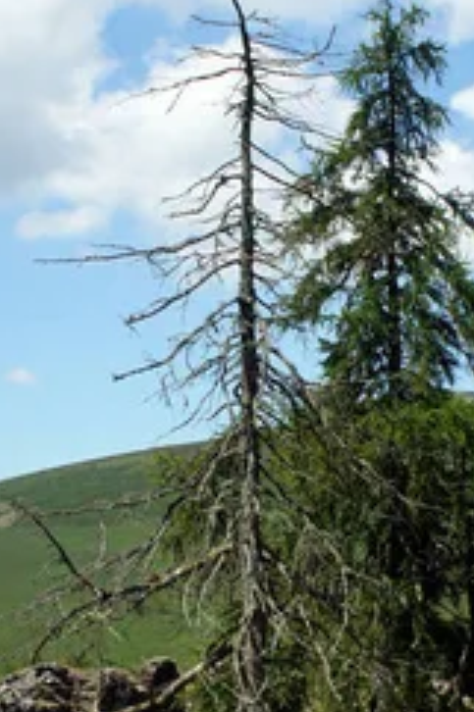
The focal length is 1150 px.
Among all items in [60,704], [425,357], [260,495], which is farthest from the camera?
[60,704]

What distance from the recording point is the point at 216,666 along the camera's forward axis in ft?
72.6

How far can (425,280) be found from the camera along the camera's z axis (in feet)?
83.0

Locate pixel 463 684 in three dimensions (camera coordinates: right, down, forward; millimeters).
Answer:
(4907, 7104, 24389)

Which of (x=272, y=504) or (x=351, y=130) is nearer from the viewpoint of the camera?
(x=272, y=504)

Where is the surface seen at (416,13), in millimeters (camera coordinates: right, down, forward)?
(4127, -7807, 26535)

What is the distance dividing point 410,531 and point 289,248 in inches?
260

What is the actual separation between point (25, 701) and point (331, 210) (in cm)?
1518

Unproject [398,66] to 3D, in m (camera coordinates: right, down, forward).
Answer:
(3.70, -6.55, 26.31)

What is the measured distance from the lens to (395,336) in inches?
1006

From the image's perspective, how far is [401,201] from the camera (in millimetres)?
26226

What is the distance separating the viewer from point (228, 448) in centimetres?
2110

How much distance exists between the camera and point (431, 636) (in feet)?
77.0

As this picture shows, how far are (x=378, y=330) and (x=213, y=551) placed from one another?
23.3 feet

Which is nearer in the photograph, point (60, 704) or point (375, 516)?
point (375, 516)

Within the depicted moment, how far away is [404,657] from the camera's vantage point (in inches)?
902

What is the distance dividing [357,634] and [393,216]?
30.6 feet

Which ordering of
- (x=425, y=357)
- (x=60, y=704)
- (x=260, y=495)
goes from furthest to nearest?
(x=60, y=704) → (x=425, y=357) → (x=260, y=495)

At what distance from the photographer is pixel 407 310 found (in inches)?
992

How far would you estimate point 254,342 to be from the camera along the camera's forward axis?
67.1 feet

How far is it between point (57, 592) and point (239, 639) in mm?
3496

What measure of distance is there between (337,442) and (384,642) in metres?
4.82

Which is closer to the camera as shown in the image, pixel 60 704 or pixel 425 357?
pixel 425 357
